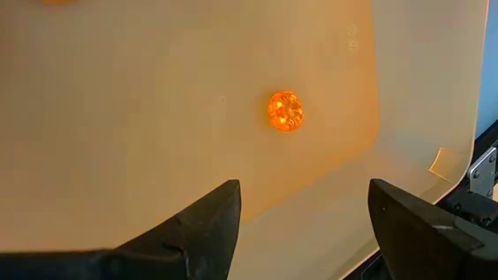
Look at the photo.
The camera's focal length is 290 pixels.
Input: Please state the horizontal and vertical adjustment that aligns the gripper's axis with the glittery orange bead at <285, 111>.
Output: Roughly 0.009 metres left and 0.014 metres up.
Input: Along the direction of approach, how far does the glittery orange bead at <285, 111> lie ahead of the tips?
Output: 0.070 metres from the fingertips.
